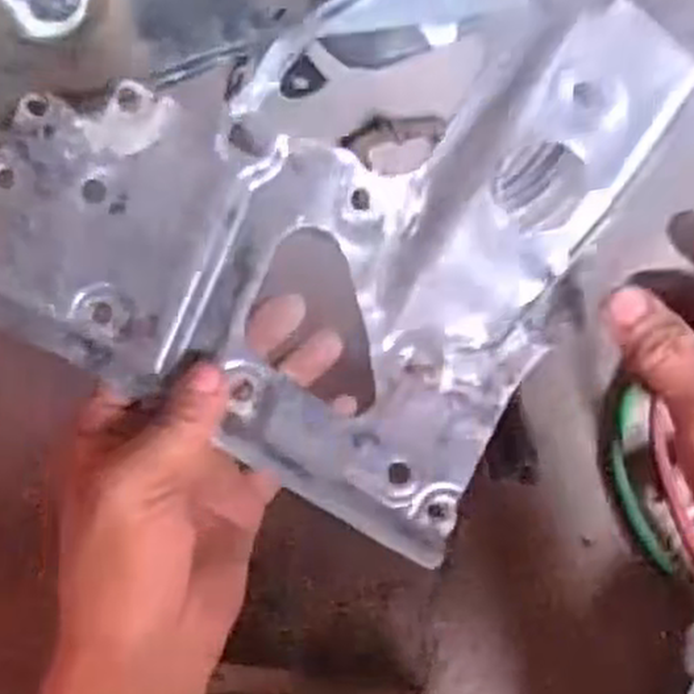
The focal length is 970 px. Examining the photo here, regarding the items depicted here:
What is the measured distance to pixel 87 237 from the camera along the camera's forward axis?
0.399 meters

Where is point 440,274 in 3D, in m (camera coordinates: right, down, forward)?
(0.039, -0.030, 0.409)

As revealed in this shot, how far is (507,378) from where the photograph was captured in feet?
1.389

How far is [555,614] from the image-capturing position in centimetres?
80.2

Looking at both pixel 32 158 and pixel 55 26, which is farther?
pixel 55 26

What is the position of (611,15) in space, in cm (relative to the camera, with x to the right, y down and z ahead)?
(9.8, -12.4, 37.3)

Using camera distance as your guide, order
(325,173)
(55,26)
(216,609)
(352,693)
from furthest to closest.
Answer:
(352,693) → (55,26) → (325,173) → (216,609)

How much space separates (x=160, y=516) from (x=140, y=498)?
1.0cm

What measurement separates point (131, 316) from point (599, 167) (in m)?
0.199

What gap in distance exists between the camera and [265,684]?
76.3 cm

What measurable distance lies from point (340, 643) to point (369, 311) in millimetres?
436

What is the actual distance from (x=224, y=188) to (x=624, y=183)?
16.1 centimetres

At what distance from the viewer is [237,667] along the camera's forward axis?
2.512 ft

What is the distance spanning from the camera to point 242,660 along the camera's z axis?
2.512ft

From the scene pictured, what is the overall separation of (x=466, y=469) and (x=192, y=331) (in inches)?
5.12

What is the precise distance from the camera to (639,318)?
1.243 feet

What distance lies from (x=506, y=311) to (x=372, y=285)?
2.27 inches

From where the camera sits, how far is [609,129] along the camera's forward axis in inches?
15.14

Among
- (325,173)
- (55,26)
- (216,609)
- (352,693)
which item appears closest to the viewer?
(216,609)

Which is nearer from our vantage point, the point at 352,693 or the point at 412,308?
the point at 412,308

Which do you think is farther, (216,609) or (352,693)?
(352,693)

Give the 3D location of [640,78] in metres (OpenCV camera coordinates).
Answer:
(0.111, -0.102, 0.378)

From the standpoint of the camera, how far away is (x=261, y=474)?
1.305ft
